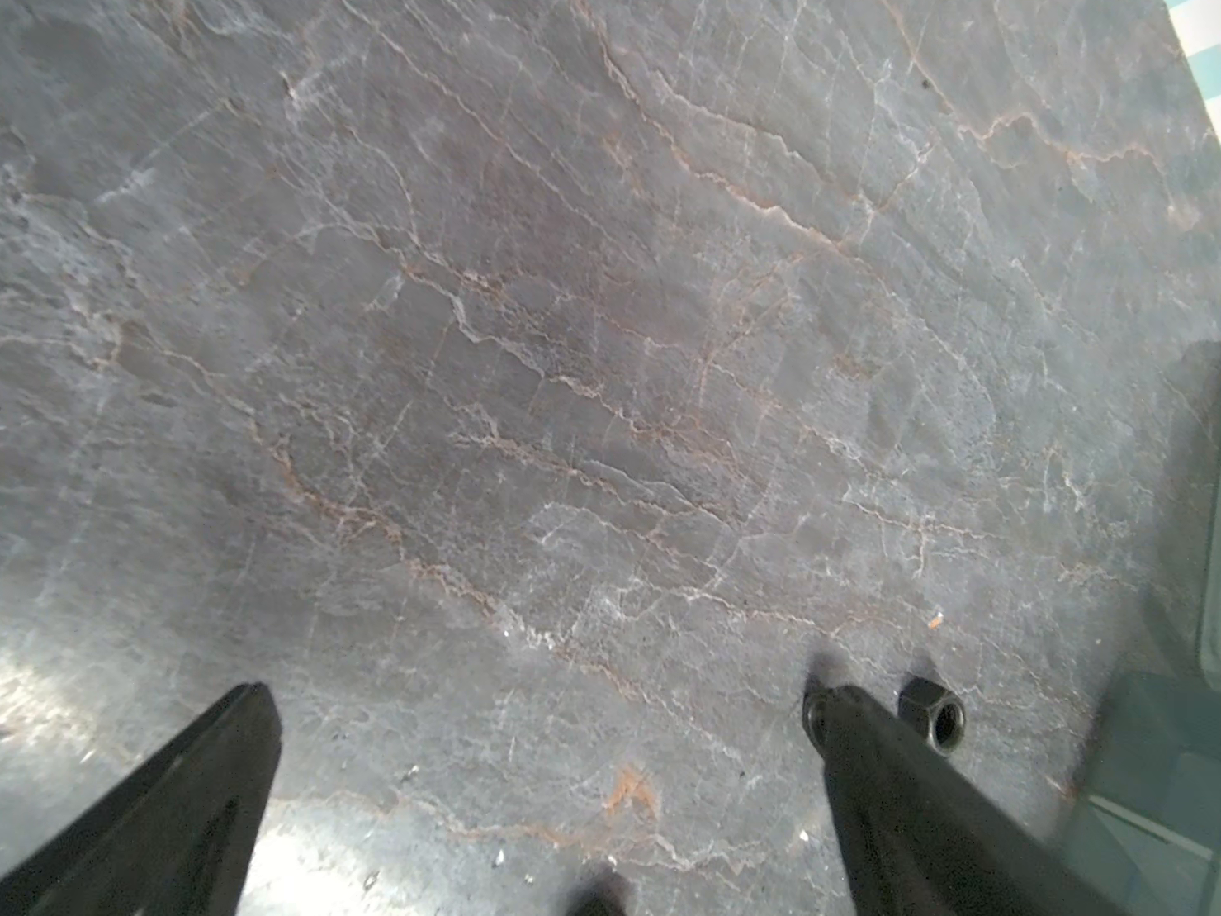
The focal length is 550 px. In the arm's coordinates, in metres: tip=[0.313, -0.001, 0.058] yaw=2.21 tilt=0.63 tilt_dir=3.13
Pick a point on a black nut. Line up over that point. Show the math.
Black nut: at (932, 711)
Spot straight below the gripper: (456, 623)
Error right in the picture ≈ 0.167 m
Error up in the picture ≈ -0.050 m
Picture right, in the arm's axes = (cos(yaw), sin(yaw)) = (cos(2.21), sin(2.21)) = (-0.597, 0.803)
Picture up, in the arm's axes = (-sin(yaw), cos(yaw)) = (-0.803, -0.597)
Move = error right × picture right + error up × picture up = 0.167 × (-0.597, 0.803) + (-0.050) × (-0.803, -0.597) = (-0.060, 0.164) m
Target = tip + move = (0.313, -0.001) + (-0.060, 0.164) = (0.253, 0.163) m
Length of the move = √((-0.060)² + 0.164²) = 0.175 m
Lined up before moving (within 0.02 m)? 0.175 ≥ 0.02, so no
